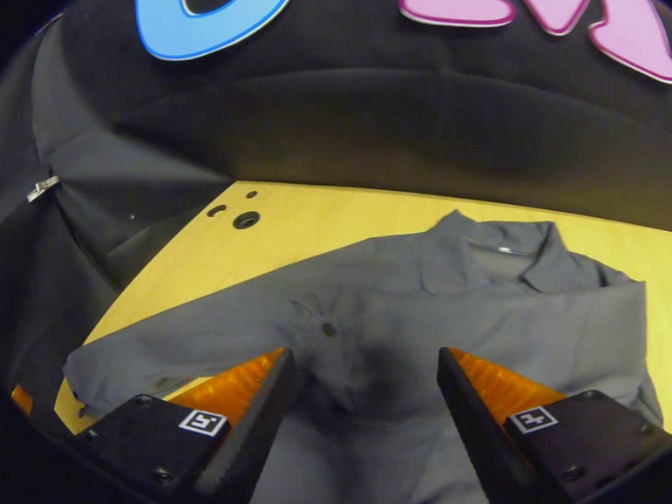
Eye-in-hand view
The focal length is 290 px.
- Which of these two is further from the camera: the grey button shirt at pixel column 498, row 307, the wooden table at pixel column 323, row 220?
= wooden table
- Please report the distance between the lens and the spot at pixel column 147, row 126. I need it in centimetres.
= 47.0
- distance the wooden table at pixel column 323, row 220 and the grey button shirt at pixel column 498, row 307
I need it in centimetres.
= 32.4
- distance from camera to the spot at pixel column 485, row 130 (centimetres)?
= 30.7
